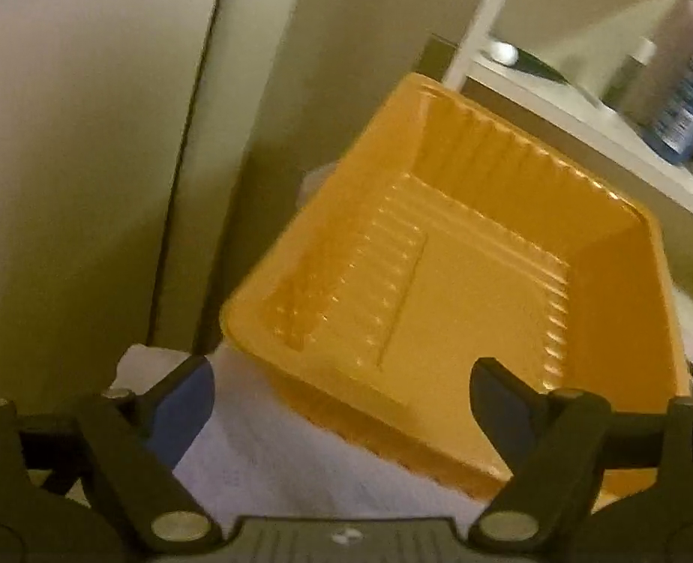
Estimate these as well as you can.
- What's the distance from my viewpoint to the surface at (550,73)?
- 378 millimeters
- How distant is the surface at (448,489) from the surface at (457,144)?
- 231 millimeters
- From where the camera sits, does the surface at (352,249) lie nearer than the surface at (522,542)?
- Nope
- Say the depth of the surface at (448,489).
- 218 millimeters
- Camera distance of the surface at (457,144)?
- 360 millimeters
